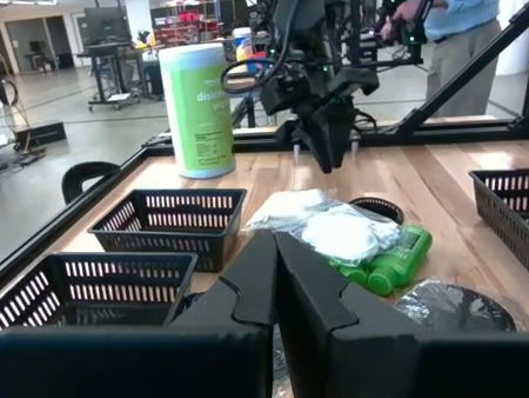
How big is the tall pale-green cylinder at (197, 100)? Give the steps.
Actual size ≈ 21.5 cm
Endpoints: (190, 46), (208, 177)
Size in the image = √((208 − 190)² + (177 − 46)²) = 132 px
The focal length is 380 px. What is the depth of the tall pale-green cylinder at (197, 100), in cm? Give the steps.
Depth = focal length × actual size ÷ size in the image = 380 × 21.5 ÷ 132 = 61.9 cm
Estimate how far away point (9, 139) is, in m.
3.910
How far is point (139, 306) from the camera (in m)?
0.364
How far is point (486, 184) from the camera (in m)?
0.447
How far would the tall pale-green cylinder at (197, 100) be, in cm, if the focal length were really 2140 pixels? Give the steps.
Depth = focal length × actual size ÷ size in the image = 2140 × 21.5 ÷ 132 = 348.6 cm
